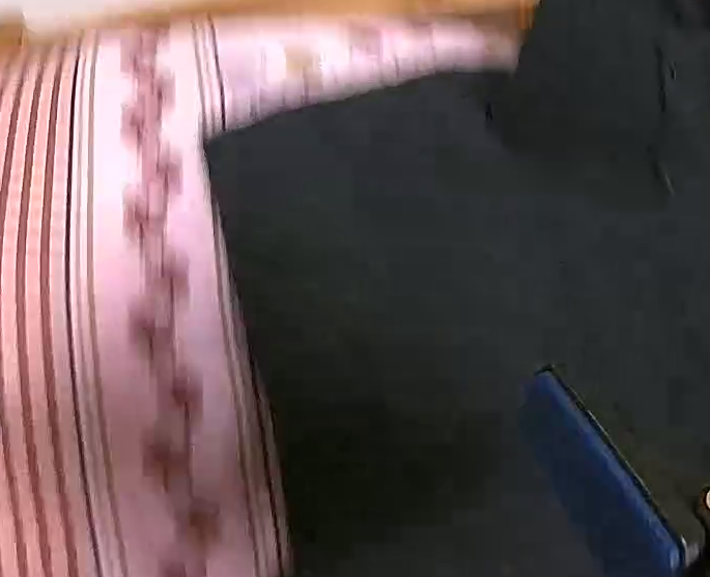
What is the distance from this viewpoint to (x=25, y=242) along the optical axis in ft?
0.790

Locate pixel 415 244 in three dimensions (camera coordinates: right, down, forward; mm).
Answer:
(24, -17, 259)

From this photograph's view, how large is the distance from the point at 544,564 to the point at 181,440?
14.4 centimetres

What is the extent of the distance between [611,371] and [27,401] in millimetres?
226

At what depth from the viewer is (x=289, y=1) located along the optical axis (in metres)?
0.502

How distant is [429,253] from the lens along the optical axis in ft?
0.848

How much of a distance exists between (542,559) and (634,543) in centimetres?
15.3

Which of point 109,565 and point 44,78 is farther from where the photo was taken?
point 44,78

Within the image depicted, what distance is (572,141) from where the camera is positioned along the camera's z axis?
30.4 cm

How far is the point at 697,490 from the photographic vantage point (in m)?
0.078

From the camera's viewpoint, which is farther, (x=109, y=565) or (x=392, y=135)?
(x=392, y=135)

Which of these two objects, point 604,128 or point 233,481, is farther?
point 604,128

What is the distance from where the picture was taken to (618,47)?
295 mm

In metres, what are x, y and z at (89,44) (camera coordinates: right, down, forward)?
(-0.142, -0.130, 0.306)

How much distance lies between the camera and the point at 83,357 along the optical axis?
0.763ft

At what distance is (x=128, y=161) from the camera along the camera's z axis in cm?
27.0

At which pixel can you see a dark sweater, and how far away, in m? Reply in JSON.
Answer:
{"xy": [633, 275], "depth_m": 0.269}

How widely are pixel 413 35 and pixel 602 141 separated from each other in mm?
139
